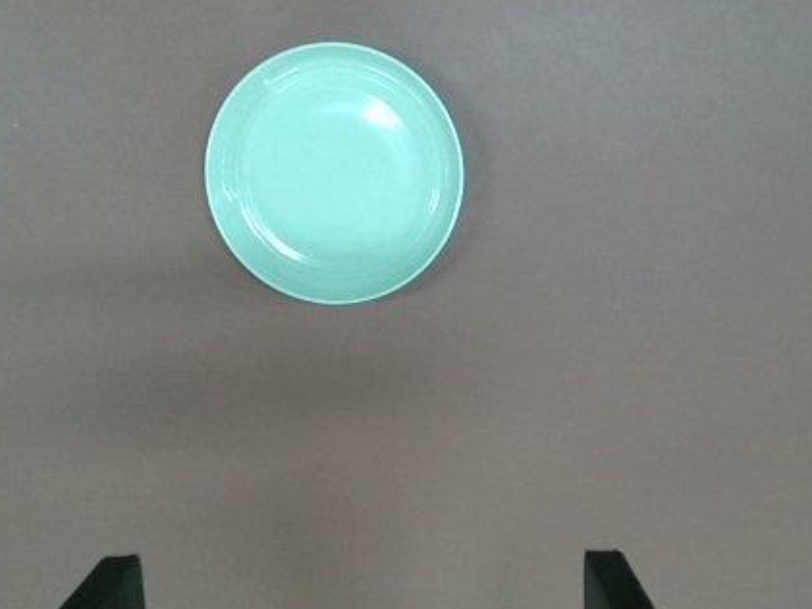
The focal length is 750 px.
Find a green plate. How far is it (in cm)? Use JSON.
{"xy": [334, 164], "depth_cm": 58.8}
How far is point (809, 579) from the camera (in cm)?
65.4
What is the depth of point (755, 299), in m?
0.60
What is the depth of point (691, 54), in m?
0.57
